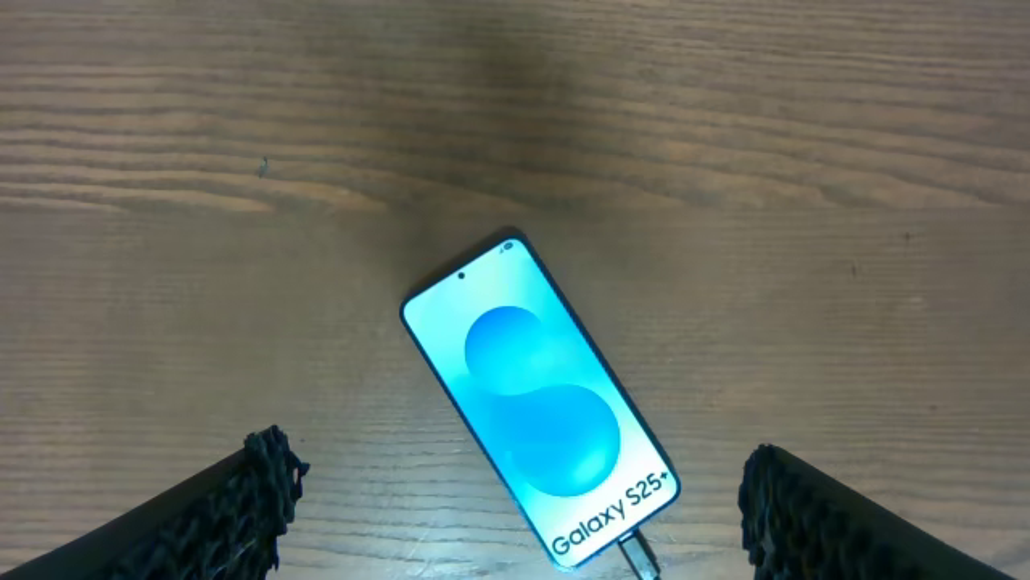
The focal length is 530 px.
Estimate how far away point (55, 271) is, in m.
0.263
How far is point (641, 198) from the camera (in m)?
0.285
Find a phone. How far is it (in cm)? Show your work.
Position in the image: (564, 435)
Endpoints: (475, 438), (602, 357)
Size in the image = sqrt((602 - 475)^2 + (438 - 357)^2) = 151 px
True size ≈ 7.5 cm
Distance = focal length * true size / size in the image = 530 * 7.5 / 151 = 26.3 cm
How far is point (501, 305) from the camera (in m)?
0.264
